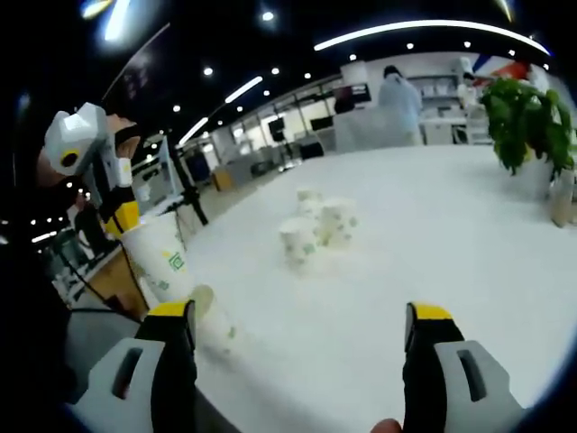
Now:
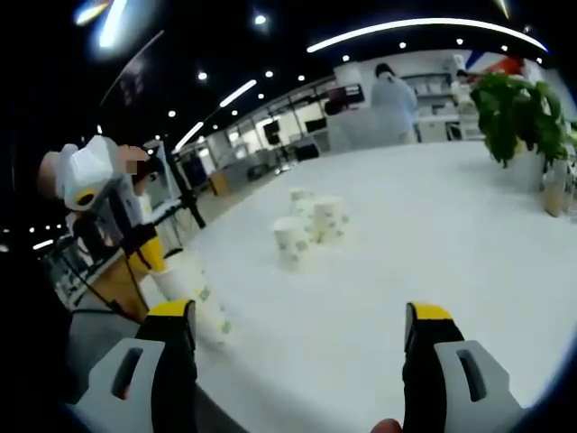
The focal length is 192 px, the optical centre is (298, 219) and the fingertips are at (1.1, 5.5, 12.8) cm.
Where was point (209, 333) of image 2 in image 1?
[214, 339]
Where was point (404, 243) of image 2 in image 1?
[412, 247]
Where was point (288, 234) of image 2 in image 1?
[294, 236]
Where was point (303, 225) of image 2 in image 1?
[311, 228]
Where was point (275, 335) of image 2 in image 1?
[281, 341]
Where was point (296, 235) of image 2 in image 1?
[303, 237]
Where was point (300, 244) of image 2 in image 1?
[308, 247]
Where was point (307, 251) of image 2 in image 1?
[314, 254]
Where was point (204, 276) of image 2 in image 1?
[207, 278]
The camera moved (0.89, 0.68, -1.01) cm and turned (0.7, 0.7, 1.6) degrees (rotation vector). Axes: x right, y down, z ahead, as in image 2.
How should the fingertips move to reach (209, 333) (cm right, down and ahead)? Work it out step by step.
Match in image 1: (214, 339)
Lens distortion: too large to triangulate
Depth ≈ 18.5 cm
Right of the camera ≈ -10.8 cm
Down from the camera ≈ 13.8 cm
From the fingertips = (right, down, depth) - fingertips = (-10.8, 13.8, 18.5) - (1.1, 5.5, 12.8) = (-11.9, 8.3, 5.7) cm
Is that point where the fingertips would close? no
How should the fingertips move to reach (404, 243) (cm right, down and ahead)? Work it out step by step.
Match in image 1: (412, 247)
Lens distortion: too large to triangulate
Depth ≈ 28.0 cm
Right of the camera ≈ 17.4 cm
Down from the camera ≈ 3.8 cm
From the fingertips = (right, down, depth) - fingertips = (17.4, 3.8, 28.0) - (1.1, 5.5, 12.8) = (16.3, -1.7, 15.2) cm
Is that point where the fingertips would close? no
